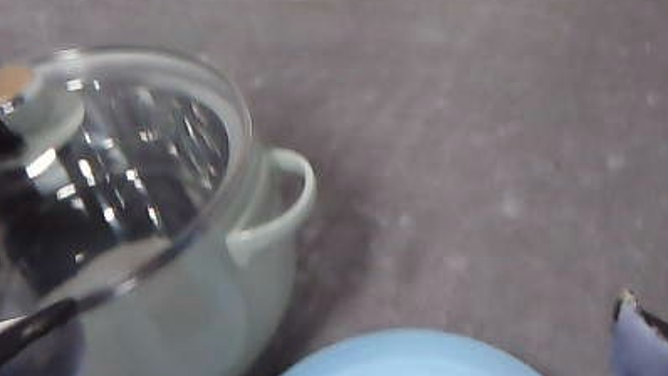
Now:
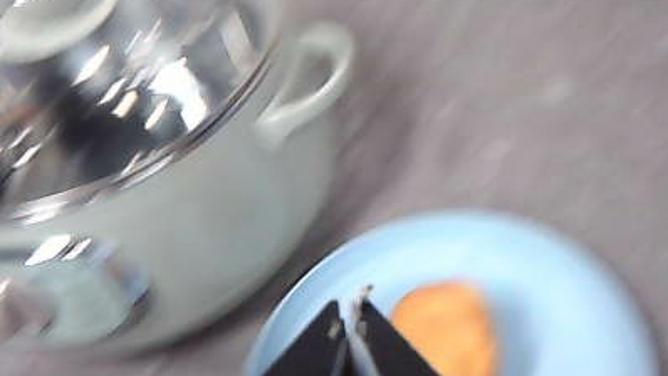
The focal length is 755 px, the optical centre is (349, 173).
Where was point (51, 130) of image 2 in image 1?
[3, 231]
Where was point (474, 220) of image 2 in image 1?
[435, 338]
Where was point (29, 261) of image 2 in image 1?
out of view
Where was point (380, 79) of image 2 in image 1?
[339, 187]
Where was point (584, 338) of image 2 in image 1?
out of view
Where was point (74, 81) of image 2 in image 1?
[31, 181]
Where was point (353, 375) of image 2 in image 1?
on the gripper
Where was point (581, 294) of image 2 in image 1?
out of view
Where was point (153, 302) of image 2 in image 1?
out of view
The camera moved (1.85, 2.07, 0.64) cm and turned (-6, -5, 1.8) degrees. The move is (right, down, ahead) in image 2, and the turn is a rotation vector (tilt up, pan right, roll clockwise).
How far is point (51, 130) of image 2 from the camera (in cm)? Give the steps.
In image 1: (3, 231)
Lens distortion: small
Corrected for the turn = (3, 231) rotated by (6, 5, -1.8) degrees = (81, 161)
Parallax in y = 161 - 130 = 31 px
Pixels from centre = 161 - 173 = -12 px
Depth = (focal length * move down - pixels from centre * move ahead) / parallax = (755 * 2.07 - (-12) * 0.64) / 31 = (1562.85 - (-7.68)) / 31 = 1570.53 / 31 = 50.7 cm
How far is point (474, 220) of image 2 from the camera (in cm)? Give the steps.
In image 1: (435, 338)
Lens distortion: small
Corrected for the turn = (435, 338) rotated by (6, 5, -1.8) degrees = (504, 255)
Parallax in y = 255 - 220 = 35 px
Pixels from centre = 255 - 173 = 82 px
Depth = (focal length * move down - pixels from centre * move ahead) / parallax = (755 * 2.07 - 82 * 0.64) / 35 = (1562.85 - 52.48) / 35 = 1510.37 / 35 = 43.2 cm
